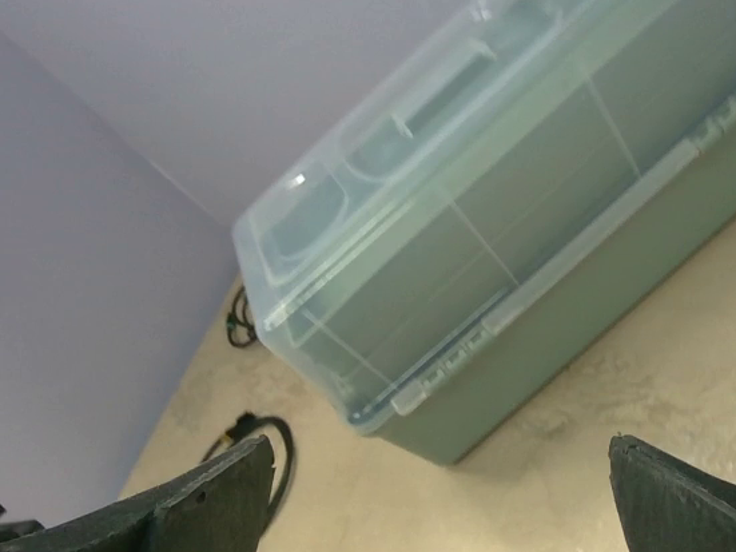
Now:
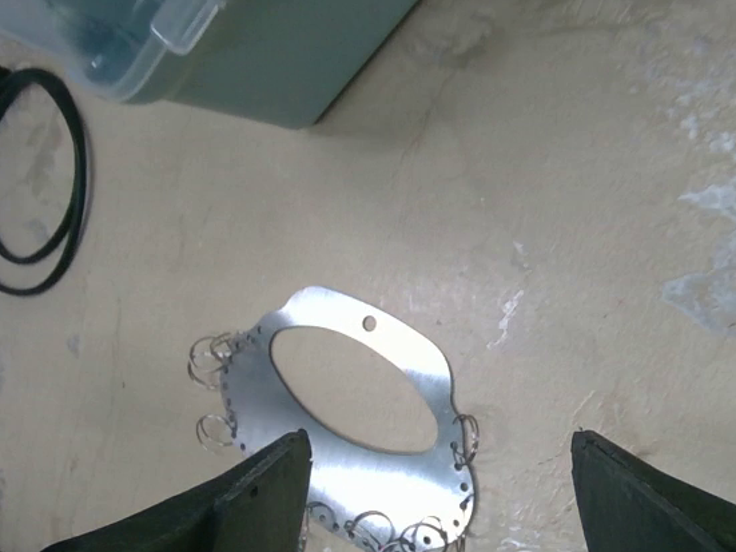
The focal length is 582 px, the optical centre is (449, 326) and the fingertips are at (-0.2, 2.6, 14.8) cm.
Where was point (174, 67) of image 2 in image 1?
[392, 421]
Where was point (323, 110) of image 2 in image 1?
[460, 456]
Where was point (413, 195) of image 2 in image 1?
[512, 514]
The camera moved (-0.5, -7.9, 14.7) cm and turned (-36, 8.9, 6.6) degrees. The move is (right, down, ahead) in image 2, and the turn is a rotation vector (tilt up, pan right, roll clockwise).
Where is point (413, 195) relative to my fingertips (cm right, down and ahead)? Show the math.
Match in image 1: (512, 514)
Lens distortion: small
Without the rotation = (512, 514) rotated by (36, -8.9, -6.6) degrees = (418, 133)
Disparity in y = 133 - 195 = -62 px
Pixels from centre = 133 - 326 = -193 px
Depth = (focal length * move down - pixels from centre * move ahead) / disparity = (582 * (-7.9) - (-193) * 14.7) / (-62) = (-4597.8 - (-2837.1)) / (-62) = -1760.7 / (-62) = 28.4 cm
Right of the camera = (x - centre x) * depth / focal length = (413 - 449) * 28.4 / 582 = -1.8 cm
Down from the camera = (y - centre y) * depth / focal length = (195 - 326) * 28.4 / 582 = -6.4 cm
From the fingertips = (right, down, depth) - fingertips = (-1.8, -6.4, 28.4) - (-0.2, 2.6, 14.8) = (-1.6, -9.0, 13.6) cm
Between the fingers? no
